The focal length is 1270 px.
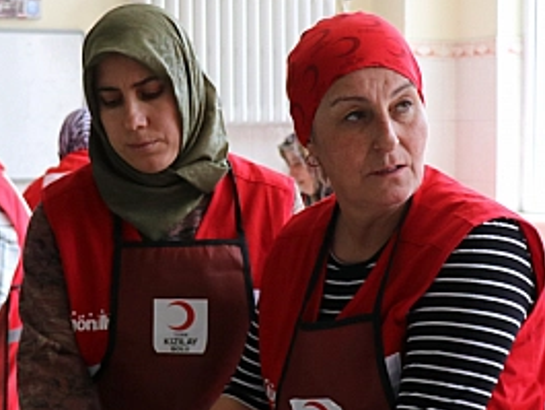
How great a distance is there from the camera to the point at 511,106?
6.51m

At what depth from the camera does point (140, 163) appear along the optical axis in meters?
2.10

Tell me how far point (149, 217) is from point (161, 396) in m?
0.30

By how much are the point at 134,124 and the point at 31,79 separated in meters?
3.93

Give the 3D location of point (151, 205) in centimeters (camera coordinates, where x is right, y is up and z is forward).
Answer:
(-20, 0, 213)

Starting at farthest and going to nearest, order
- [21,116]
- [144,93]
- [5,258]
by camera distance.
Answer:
[21,116] > [5,258] > [144,93]

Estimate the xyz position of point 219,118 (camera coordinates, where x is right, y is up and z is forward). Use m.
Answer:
(-0.09, 0.15, 2.21)

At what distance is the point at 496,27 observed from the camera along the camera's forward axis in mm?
6446

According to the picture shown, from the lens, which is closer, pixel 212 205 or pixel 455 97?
pixel 212 205

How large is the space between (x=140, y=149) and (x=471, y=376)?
2.33ft

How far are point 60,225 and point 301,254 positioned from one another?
18.4 inches

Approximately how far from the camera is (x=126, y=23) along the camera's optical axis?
208 cm

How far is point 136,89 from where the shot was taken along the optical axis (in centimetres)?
211

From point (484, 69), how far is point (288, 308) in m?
4.83

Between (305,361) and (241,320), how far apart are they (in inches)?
12.5

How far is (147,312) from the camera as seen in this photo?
6.94 ft

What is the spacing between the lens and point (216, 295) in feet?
6.97

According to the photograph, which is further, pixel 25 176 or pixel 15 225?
pixel 25 176

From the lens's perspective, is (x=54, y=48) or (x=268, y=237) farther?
(x=54, y=48)

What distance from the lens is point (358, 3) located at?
6.73 m

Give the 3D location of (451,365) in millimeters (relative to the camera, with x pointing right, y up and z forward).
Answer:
(231, -209, 1671)

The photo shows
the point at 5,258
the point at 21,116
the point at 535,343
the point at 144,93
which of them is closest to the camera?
the point at 535,343

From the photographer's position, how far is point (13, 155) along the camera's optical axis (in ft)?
19.3
